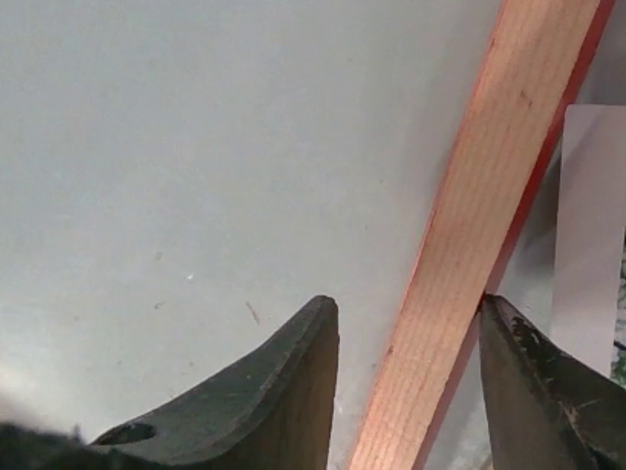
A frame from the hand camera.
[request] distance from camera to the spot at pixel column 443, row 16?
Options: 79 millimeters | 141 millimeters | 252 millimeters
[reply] 141 millimeters
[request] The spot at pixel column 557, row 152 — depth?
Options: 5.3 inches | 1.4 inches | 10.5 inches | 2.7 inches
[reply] 5.3 inches
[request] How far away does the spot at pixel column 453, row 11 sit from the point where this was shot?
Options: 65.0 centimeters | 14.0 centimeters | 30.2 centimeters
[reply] 14.0 centimeters
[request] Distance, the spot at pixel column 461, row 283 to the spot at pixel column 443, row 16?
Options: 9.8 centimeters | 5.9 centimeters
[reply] 5.9 centimeters
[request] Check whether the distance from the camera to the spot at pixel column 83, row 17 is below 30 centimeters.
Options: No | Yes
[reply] Yes
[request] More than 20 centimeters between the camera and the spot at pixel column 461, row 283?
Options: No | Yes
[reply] No
